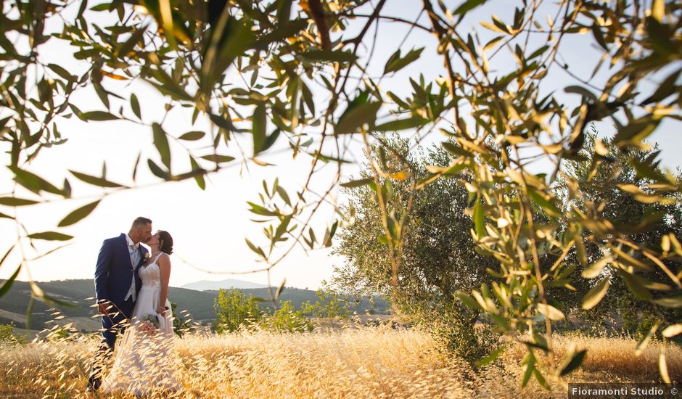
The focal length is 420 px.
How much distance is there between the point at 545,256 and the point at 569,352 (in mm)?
11855

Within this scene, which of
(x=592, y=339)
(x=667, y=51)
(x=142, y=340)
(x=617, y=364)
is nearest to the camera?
(x=667, y=51)

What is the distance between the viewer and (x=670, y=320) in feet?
35.6

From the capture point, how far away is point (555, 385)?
20.7ft

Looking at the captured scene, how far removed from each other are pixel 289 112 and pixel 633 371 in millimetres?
12105

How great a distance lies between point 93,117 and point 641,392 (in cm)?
905

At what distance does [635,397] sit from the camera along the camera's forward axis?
691cm

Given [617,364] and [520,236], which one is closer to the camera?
[520,236]

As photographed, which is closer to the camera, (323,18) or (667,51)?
(667,51)

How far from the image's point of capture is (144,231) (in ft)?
19.1

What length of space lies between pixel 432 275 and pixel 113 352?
7.29 meters

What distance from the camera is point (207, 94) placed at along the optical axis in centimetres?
38

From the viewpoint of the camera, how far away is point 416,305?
10570 millimetres

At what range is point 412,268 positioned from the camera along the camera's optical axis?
34.3ft

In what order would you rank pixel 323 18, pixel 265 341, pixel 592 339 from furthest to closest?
1. pixel 592 339
2. pixel 265 341
3. pixel 323 18

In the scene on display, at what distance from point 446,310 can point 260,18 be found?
30.1 feet

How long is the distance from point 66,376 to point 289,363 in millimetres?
4712

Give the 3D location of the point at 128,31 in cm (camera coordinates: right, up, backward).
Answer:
(-59, 47, -117)

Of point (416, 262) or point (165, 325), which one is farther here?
point (416, 262)

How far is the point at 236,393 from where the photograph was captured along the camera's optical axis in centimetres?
468

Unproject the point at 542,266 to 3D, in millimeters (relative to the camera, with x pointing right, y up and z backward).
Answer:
(4710, -1570, -9883)

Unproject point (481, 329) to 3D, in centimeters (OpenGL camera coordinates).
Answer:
(303, -281, -912)

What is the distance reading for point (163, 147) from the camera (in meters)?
0.52
